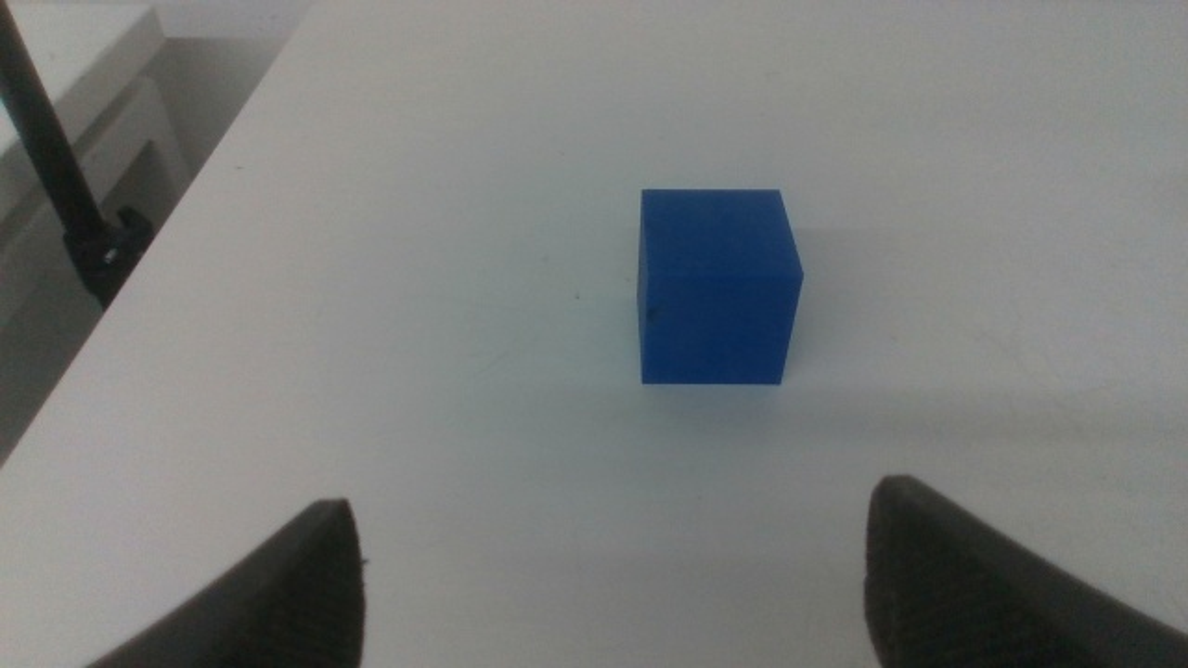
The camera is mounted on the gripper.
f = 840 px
I need the width of the blue cube near (717, 284). No need to be exact.
The blue cube near (717, 284): about 5cm.
So how far away from us is the blue cube near (717, 284) in this picture? No need to be exact.
It's 26cm away.
